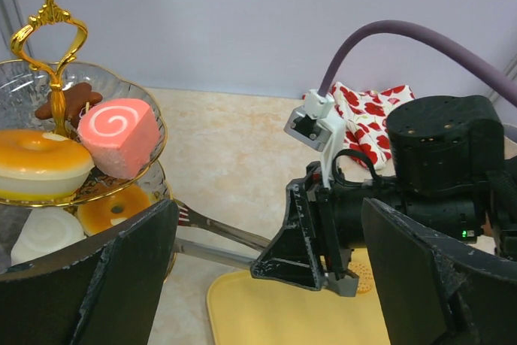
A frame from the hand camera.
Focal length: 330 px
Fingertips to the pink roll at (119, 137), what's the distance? From the end effector fingertips to the pink roll at (119, 137) it is 13.9 cm.
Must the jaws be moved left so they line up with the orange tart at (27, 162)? Yes
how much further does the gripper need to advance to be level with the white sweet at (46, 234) The white sweet at (46, 234) lies ahead of the gripper tips, along the gripper axis, by 5.0 cm.
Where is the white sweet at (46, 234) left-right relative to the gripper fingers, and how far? The lateral shift required before the jaws line up with the white sweet at (46, 234) is 19.1 cm to the left.
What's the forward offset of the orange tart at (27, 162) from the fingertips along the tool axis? Along the gripper's pointing direction, the orange tart at (27, 162) lies ahead of the fingertips by 4.4 cm.
